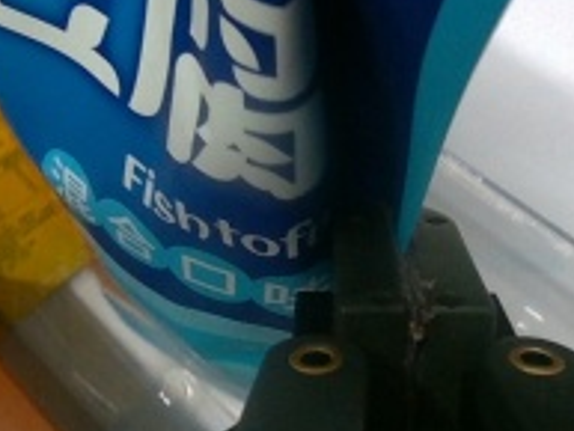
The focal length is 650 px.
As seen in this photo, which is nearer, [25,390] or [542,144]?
[25,390]

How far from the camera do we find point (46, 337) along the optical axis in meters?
0.217

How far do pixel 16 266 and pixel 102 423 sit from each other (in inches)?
2.16

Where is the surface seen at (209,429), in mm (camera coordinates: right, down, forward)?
(-23, 65, 196)

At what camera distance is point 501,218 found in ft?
0.733

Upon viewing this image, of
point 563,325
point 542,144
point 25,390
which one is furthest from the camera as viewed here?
point 542,144

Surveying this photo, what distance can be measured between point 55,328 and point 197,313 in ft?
0.438

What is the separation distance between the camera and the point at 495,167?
234 mm

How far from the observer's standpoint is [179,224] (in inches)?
4.06

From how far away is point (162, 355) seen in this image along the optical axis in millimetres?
210

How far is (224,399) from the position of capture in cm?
20.0

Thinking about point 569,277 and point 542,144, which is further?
point 542,144

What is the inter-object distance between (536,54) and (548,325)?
4.65 inches

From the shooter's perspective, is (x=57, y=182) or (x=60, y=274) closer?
(x=57, y=182)

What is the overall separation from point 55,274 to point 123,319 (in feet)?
0.087

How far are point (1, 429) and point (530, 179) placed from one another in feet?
0.604

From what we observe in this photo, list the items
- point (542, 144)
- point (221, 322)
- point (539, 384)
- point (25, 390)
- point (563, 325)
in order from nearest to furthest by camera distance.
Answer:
point (539, 384), point (221, 322), point (25, 390), point (563, 325), point (542, 144)

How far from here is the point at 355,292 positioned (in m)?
0.077

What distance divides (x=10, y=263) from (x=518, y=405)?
0.170 m

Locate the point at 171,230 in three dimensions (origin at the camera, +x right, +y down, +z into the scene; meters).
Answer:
(-0.018, 0.002, 0.105)

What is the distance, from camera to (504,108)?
248 millimetres

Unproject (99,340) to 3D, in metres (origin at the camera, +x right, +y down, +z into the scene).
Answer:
(-0.061, 0.041, 0.215)

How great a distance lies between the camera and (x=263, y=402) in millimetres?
66
